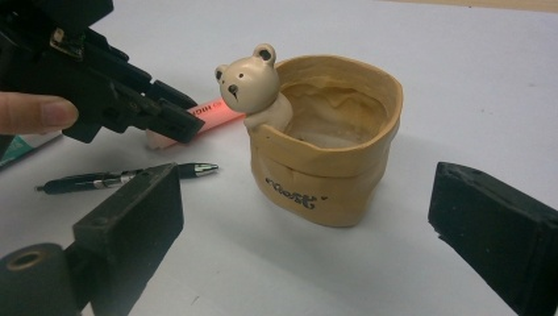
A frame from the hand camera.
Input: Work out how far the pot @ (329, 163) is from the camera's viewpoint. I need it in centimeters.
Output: 12.5 centimeters
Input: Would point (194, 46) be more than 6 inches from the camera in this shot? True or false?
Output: true
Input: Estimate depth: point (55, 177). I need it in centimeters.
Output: 24.1 centimeters
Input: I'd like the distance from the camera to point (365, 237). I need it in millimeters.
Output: 168 millimeters
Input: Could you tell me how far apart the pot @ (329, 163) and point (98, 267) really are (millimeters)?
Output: 91 millimeters
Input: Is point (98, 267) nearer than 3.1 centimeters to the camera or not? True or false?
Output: false
